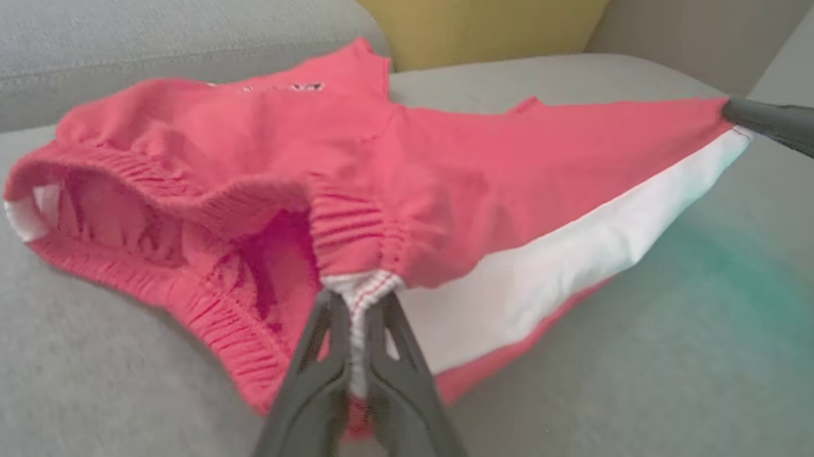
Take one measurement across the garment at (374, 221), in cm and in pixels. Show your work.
Physical span ≈ 30.5 cm
Edge pixels: (30, 245), (692, 200)
Apparent span = √((692 − 30)² + (245 − 200)²) = 664 px
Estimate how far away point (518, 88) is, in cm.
42.9
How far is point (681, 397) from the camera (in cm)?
20.7
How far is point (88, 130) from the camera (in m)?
0.204
